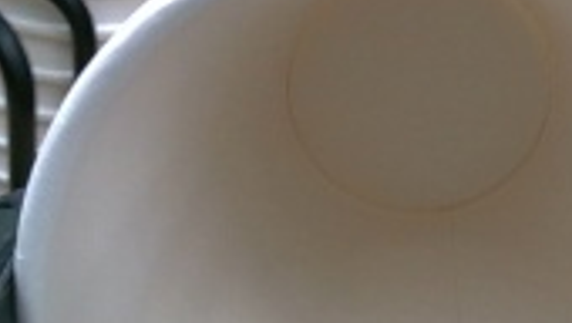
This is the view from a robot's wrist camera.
**What's the distance from my viewpoint to the cup at (439, 270) in cm?**
13.1 cm

**What's the distance from my viewpoint to point (391, 254) in cm?**
13.5 cm

**What's the distance from my viewpoint to point (183, 95) in cm?**
8.5 cm

**What's the distance from my viewpoint to point (395, 85) in cm?**
13.8 cm

**What's the distance from my viewpoint to point (435, 321) in cm?**
11.9 cm

**What's the distance from my viewpoint to point (365, 146) in cm?**
14.4 cm

**Has point (210, 240) got more than 20 cm of space between it and the camera? Answer yes or no.**
no

**How far is point (536, 287) from me, looking through this camera in cm?**
11.2 cm

